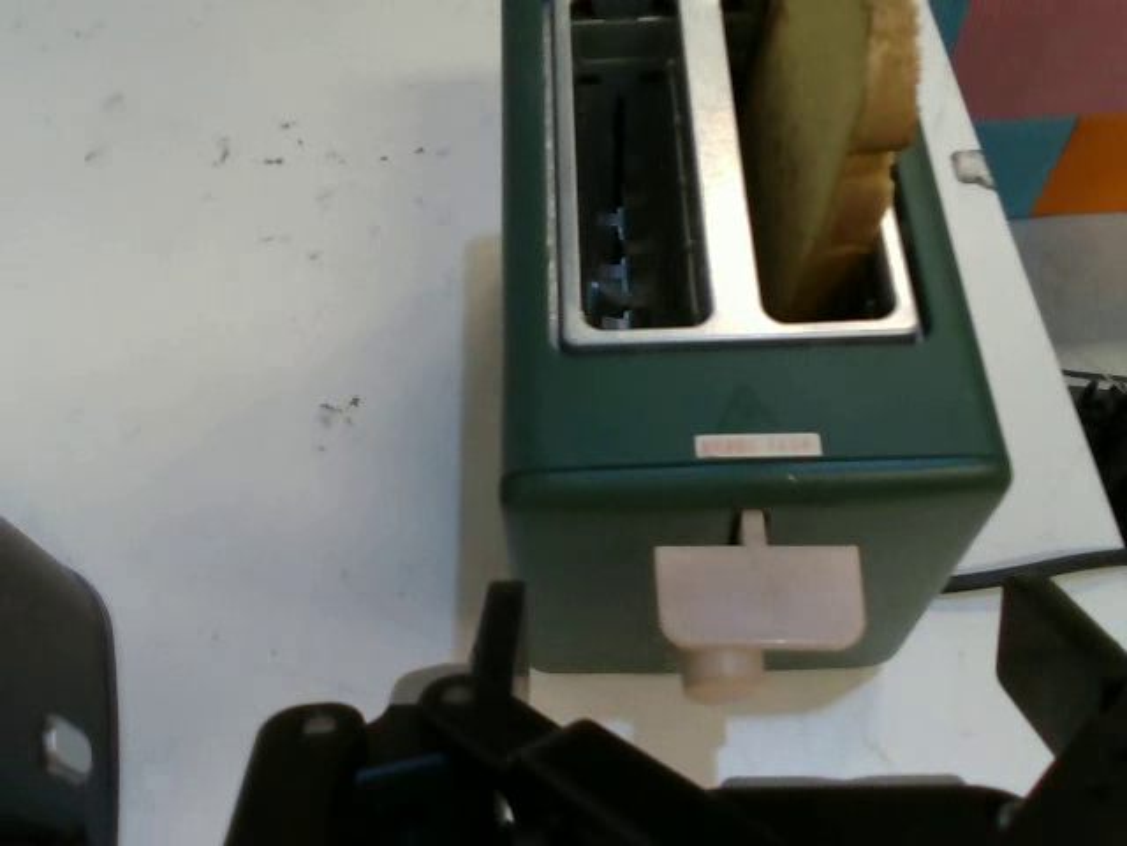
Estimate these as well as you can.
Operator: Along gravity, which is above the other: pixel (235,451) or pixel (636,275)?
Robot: Pixel (636,275) is higher.
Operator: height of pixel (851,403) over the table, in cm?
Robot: It's 16.2 centimeters up.
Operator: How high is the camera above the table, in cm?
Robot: It's 39.3 centimeters up.
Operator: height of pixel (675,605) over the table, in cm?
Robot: Its height is 14.1 centimeters.
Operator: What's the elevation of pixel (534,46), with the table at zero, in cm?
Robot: Its height is 15.8 centimeters.
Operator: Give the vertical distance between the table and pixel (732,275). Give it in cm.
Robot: Its height is 16.2 centimeters.
